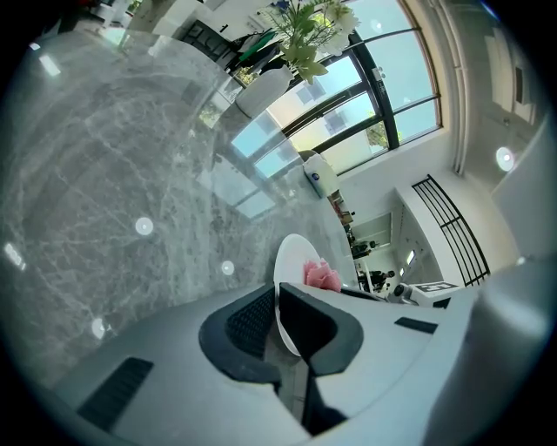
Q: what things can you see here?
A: a marbled tabletop, a white plate with something pink, a vase of flowers, big windows, a black railing and a gripper
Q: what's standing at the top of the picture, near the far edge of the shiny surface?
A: it's a white vase with flowers and green leaves in it.
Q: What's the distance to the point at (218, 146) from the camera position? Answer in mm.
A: 137
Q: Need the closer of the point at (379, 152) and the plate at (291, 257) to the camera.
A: plate at (291, 257)
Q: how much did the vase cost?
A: i can't tell what it cost just from a photo.
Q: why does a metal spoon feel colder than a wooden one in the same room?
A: metal conducts heat away from your hand faster than wood does, so it feels colder even at the same temperature.
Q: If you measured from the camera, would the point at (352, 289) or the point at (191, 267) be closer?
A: point at (191, 267)
